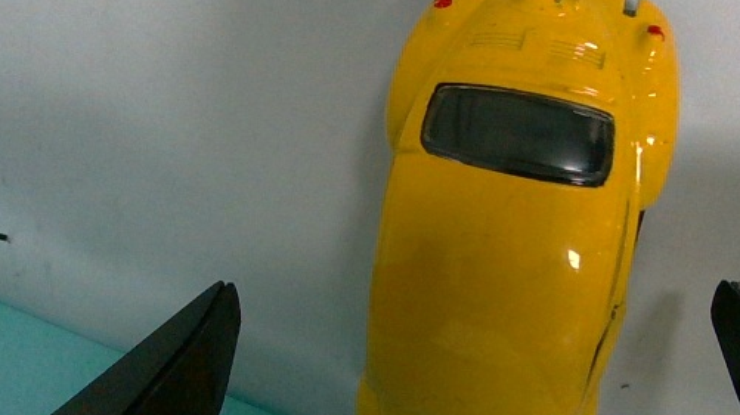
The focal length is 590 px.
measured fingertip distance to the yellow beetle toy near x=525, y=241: 1 in
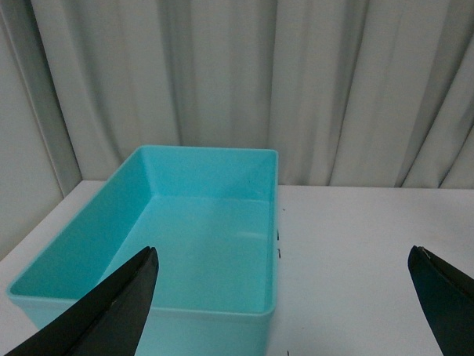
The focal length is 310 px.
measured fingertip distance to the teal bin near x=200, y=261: 14 in
